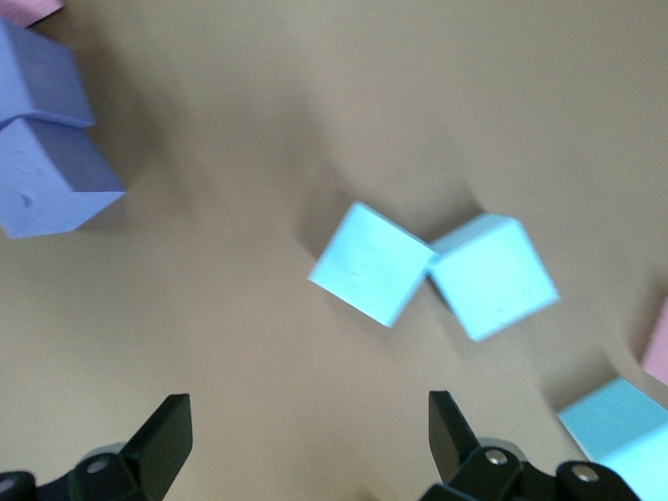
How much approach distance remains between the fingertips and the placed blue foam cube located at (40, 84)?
13.0 cm forward.
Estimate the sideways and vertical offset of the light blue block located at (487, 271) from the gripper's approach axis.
The in-plane displacement from the gripper axis to the light blue block located at (487, 271) amounts to 10.8 cm right and 3.6 cm up.
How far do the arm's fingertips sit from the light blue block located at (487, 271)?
The fingertips are 14.9 cm from the light blue block located at (487, 271).
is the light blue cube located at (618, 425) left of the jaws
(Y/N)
N
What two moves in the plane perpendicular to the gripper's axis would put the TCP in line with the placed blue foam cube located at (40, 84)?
To center the placed blue foam cube located at (40, 84) on the tool axis, the gripper moves 19.0 cm left and 16.1 cm up.
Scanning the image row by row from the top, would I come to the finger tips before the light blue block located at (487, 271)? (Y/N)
N.
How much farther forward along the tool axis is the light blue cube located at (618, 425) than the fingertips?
11.0 cm along the approach axis.
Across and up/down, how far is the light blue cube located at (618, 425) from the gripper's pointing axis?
The in-plane displacement from the gripper axis to the light blue cube located at (618, 425) amounts to 21.2 cm right and 7.7 cm down.
